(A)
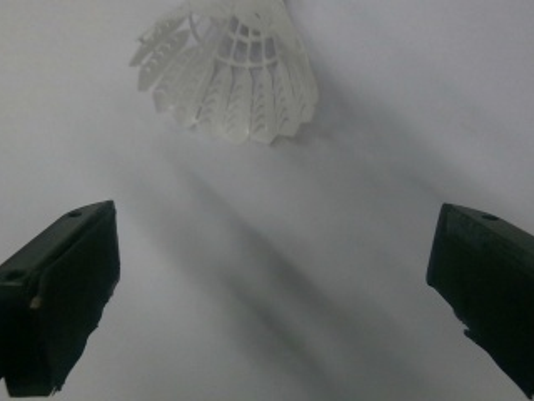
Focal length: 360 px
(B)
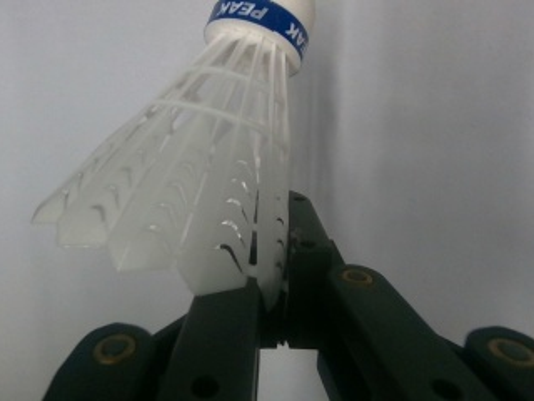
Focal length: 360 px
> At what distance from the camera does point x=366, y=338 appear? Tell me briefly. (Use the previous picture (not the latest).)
The depth is 14.8cm.
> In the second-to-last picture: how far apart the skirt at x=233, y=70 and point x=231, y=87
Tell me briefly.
They're about 0.8cm apart.
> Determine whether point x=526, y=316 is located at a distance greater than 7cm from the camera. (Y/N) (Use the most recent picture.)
Y
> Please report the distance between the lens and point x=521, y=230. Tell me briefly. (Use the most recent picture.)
14.0cm from the camera.
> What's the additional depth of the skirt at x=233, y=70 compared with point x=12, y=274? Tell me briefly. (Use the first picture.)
Just about 9.9cm.
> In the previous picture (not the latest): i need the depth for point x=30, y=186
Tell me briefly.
Somewhere near 15.0cm.
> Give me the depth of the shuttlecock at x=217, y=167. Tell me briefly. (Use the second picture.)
Roughly 6.5cm from the viewpoint.
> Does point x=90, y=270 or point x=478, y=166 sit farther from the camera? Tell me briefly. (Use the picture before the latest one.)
Point x=478, y=166.
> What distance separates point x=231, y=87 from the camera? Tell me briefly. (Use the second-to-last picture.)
It's about 15.7cm away.
